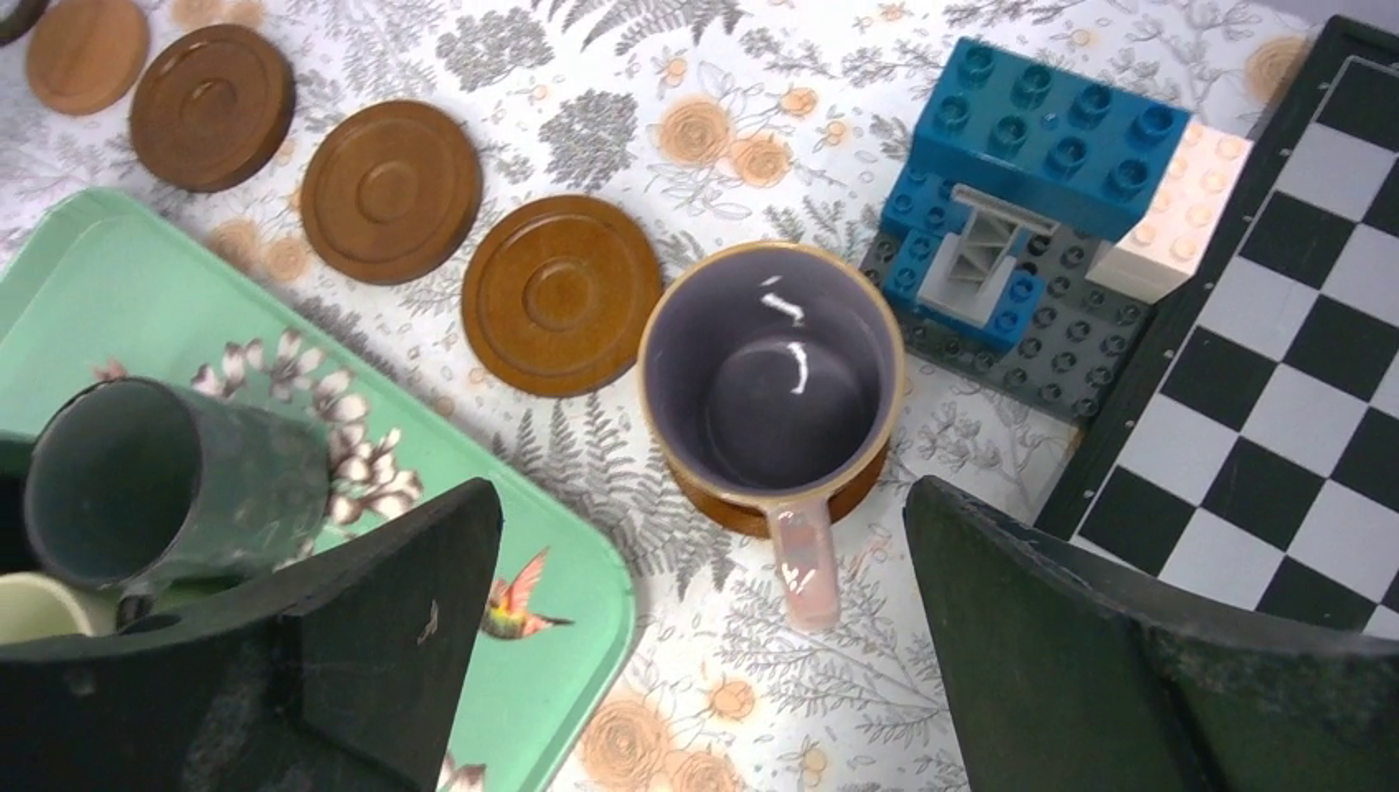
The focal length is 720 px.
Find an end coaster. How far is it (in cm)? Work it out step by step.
Location: (391, 188)
Endpoints: (324, 260), (457, 127)
Size in pixels = sqrt((457 - 324)^2 + (260 - 127)^2) = 188 px
Actual size ≈ 10.7 cm
Distance = focal length * actual size / size in pixels = 720 * 10.7 / 188 = 41.0 cm
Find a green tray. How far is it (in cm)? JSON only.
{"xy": [119, 296], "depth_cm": 43.0}
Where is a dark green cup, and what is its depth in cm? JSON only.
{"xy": [225, 471], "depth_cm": 30.7}
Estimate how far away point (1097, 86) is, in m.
0.184
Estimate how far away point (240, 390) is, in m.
0.403
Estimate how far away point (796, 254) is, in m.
0.238
